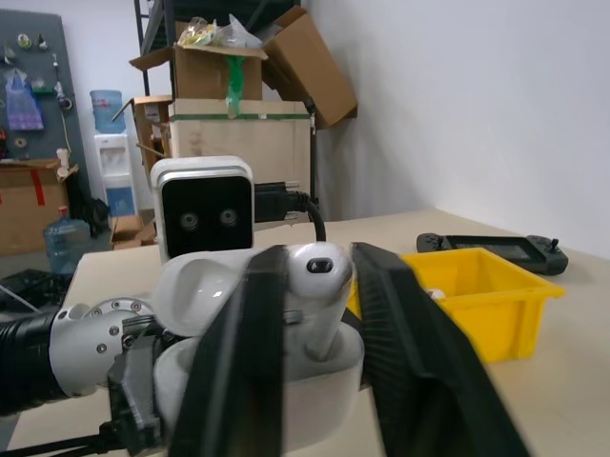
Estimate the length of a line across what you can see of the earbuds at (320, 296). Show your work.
Real span ≈ 2.9 cm
Edges: (320, 242), (320, 361)
Span in pixels = 361 − 242 = 119 px
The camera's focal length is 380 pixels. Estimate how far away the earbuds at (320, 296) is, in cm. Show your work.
Distance from the camera = focal length × real span ÷ span in pixels = 380 × 2.9 ÷ 119 = 9.3 cm
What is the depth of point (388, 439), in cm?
6.9
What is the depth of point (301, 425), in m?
0.09
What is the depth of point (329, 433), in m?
0.09
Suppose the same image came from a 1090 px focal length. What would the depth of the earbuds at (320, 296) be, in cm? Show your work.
Distance from the camera = focal length × real span ÷ span in pixels = 1090 × 2.9 ÷ 119 = 26.6 cm
